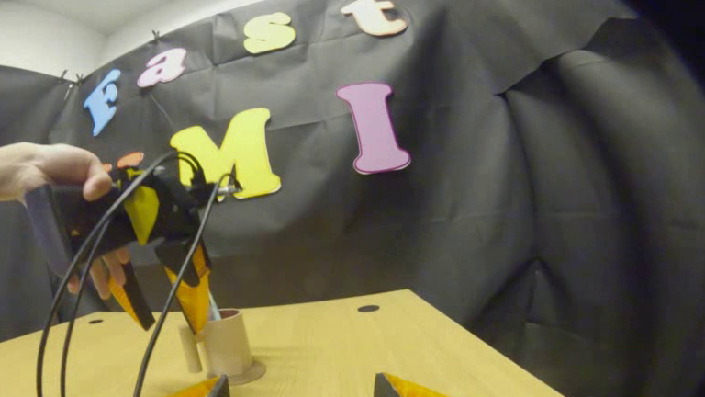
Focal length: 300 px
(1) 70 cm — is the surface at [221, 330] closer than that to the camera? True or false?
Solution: true
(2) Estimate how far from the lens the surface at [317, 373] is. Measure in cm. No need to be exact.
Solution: That's 33 cm.
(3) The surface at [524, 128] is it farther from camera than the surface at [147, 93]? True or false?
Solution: false
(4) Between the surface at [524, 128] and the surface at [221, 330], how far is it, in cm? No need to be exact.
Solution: My estimate is 92 cm.
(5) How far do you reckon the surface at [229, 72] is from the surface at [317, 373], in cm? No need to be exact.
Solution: I'd say 108 cm.
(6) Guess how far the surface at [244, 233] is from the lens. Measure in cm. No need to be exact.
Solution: Looks like 80 cm.
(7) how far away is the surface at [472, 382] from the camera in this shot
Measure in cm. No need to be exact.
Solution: The surface at [472, 382] sits about 26 cm away.
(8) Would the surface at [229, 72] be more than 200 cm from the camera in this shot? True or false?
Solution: false
